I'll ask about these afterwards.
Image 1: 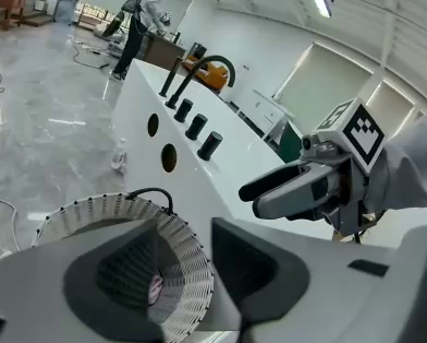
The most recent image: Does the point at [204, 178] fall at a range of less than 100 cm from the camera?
Yep
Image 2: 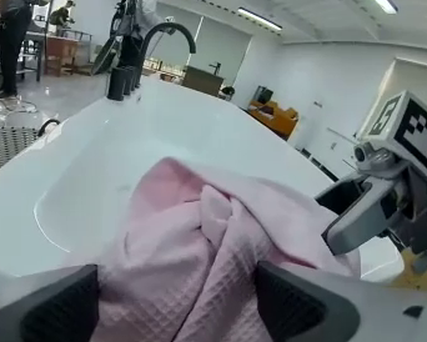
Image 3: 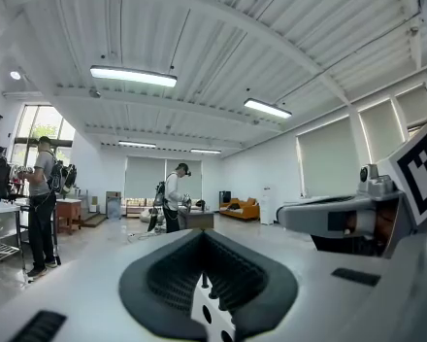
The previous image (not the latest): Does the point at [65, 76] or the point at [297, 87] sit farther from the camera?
The point at [297, 87]
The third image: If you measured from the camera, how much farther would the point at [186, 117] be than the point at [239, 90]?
95 cm
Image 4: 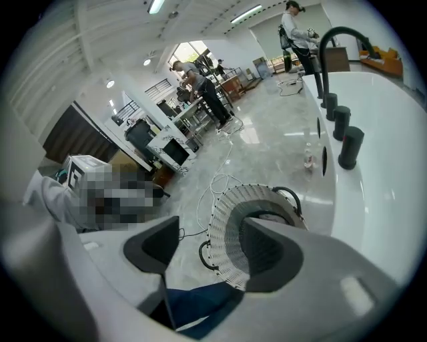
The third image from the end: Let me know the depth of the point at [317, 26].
375 cm
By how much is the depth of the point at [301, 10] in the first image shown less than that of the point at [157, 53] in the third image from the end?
270 cm
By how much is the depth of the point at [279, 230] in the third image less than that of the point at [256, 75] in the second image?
225 cm
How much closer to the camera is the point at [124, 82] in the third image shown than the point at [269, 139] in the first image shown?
175 cm
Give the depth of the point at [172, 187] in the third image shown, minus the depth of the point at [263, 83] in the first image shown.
-173 cm
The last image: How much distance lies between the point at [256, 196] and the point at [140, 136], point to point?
235 cm
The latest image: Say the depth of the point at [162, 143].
146 cm
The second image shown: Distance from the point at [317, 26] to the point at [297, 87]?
164 cm
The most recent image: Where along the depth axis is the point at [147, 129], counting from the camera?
189 cm
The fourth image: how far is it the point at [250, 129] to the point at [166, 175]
181 cm
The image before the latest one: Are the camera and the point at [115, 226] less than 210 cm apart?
Nope
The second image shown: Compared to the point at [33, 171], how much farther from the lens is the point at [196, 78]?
200 cm
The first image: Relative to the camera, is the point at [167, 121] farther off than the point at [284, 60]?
Nope
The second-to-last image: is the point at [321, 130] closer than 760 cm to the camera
Yep
